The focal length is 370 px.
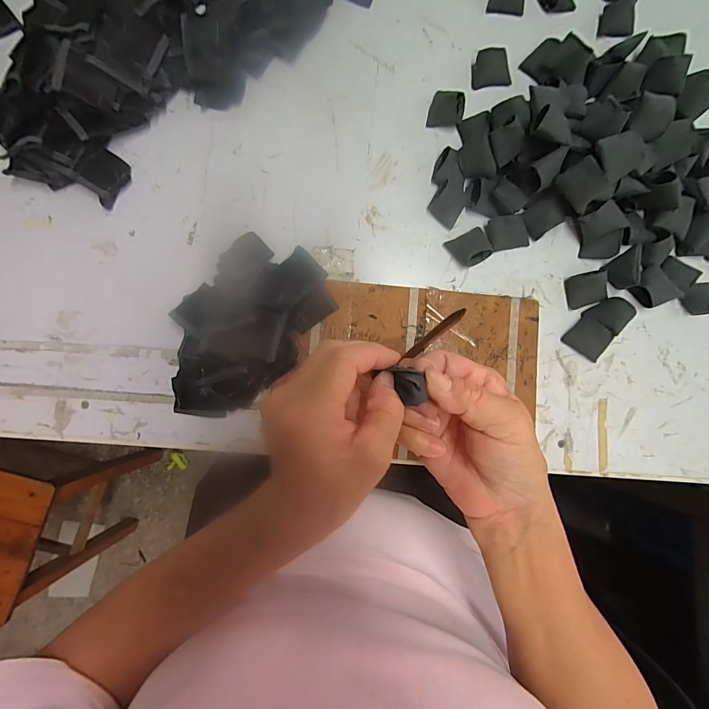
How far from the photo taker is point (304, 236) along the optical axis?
39.8cm

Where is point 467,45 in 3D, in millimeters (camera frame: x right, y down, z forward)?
(133, -365, 431)

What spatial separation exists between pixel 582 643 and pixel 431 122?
1.602 ft

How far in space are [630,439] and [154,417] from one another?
1.645ft

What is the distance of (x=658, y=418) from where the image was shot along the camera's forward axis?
1.292ft

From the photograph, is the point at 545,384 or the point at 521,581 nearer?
the point at 521,581

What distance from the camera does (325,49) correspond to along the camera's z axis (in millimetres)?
420

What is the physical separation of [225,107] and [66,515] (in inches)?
47.43

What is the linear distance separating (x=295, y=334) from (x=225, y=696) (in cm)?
26.6

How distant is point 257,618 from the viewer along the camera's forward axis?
0.205 m

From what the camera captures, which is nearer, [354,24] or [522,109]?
[522,109]

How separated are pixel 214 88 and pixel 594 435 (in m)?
0.556

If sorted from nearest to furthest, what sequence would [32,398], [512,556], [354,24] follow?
1. [512,556]
2. [32,398]
3. [354,24]

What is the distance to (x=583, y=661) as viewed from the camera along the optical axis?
0.724 feet

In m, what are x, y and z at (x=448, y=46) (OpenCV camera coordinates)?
(0.111, -0.364, 0.431)

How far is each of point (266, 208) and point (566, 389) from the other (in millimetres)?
381

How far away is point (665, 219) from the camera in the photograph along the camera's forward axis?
384 mm

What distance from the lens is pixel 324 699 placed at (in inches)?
6.80

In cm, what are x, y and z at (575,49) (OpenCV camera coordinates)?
(23.7, -32.7, 39.2)

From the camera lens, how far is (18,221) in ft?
1.269

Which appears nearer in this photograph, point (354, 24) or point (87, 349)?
point (87, 349)

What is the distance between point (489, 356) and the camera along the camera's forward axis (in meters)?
0.382

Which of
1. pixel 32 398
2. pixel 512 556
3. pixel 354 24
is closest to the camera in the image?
pixel 512 556
